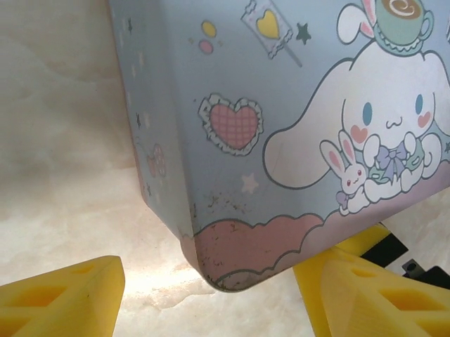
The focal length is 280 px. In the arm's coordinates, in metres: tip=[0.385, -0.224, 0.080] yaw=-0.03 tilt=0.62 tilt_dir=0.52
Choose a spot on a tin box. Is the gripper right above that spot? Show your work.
Tin box: pixel (239, 140)
Where the gripper would land: (160, 219)
Gap right in the image ≈ -0.003 m
Gap up in the image ≈ 0.044 m
Image right, in the arm's axes = (cos(yaw), sin(yaw)) = (cos(-0.03), sin(-0.03)) = (1.000, -0.030)
Image up, in the arm's axes = (-sin(yaw), cos(yaw)) = (0.030, 1.000)
Move = gap right * image right + gap up * image up = -0.003 * (1.000, -0.030) + 0.044 * (0.030, 1.000) = (-0.002, 0.044) m
Goal = tip + move = (0.385, -0.224) + (-0.002, 0.044) = (0.383, -0.180) m
Length of the move = sqrt((-0.002)^2 + 0.044^2) = 0.044 m
Lined up (within 0.02 m)? 0.044 >= 0.02, so no
